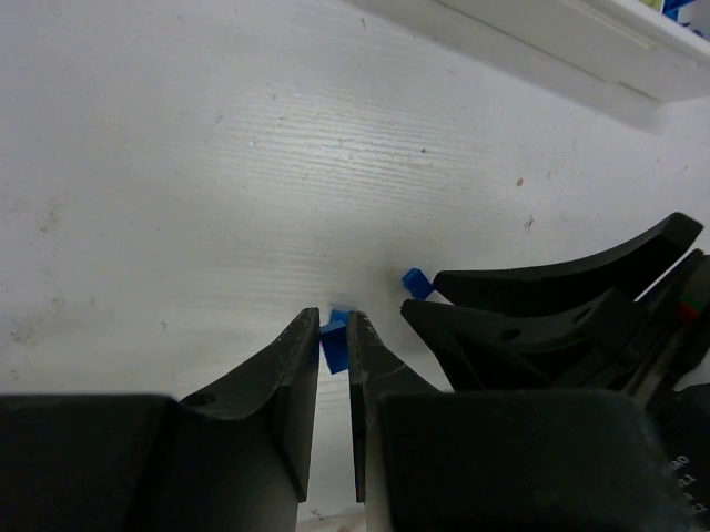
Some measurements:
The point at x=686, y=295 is 0.130 m above the table.
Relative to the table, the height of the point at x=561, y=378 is 0.113 m.
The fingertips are 0.077 m off the table.
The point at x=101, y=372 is 0.000 m above the table.
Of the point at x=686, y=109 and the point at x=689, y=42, the point at x=689, y=42 is higher.
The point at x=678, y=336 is 0.133 m above the table.
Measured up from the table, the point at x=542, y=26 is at 0.023 m.
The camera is 0.216 m above the table.
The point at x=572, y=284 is 0.085 m above the table.
